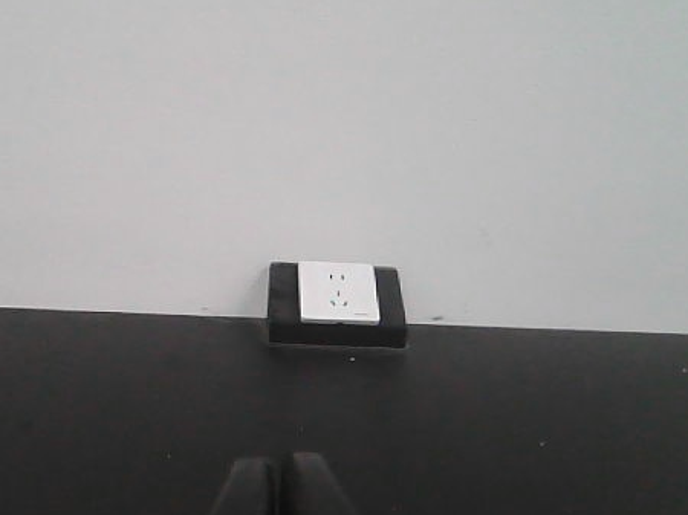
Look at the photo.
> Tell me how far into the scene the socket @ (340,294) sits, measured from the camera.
81.7 centimetres or so.
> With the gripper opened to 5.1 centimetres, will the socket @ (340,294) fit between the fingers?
Nope
